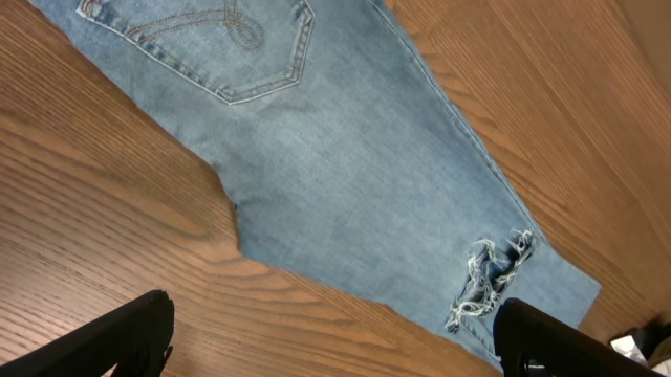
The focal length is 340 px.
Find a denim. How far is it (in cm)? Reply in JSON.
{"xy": [287, 84], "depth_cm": 31.0}
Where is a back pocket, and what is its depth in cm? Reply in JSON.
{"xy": [232, 42], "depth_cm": 28.8}
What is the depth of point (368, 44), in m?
0.332
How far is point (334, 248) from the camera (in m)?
0.349
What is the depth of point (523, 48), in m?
0.405
